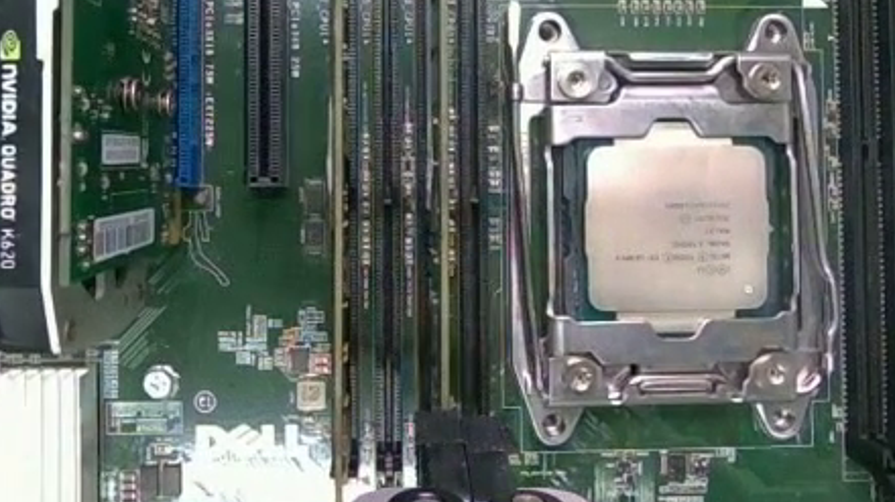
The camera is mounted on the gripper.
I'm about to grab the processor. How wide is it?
4.4 cm.
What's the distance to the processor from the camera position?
18.7 cm.
